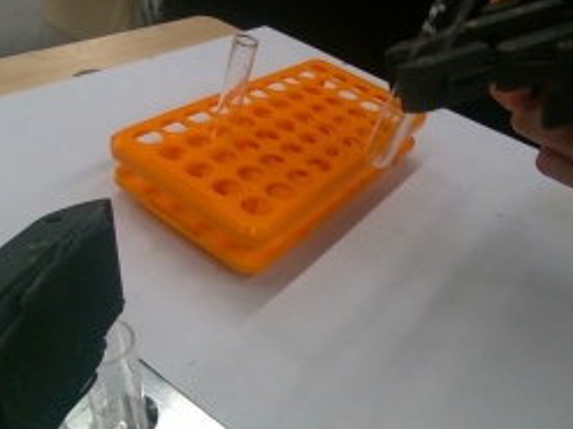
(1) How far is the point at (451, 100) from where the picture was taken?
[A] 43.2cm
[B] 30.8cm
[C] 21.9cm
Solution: C
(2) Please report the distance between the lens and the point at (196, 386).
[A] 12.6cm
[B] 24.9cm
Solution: B
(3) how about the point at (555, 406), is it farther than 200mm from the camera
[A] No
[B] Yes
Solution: B
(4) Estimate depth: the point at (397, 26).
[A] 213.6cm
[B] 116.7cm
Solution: B
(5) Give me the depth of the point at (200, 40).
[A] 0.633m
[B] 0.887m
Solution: A
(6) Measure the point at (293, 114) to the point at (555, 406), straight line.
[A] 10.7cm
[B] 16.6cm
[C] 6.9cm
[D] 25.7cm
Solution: D
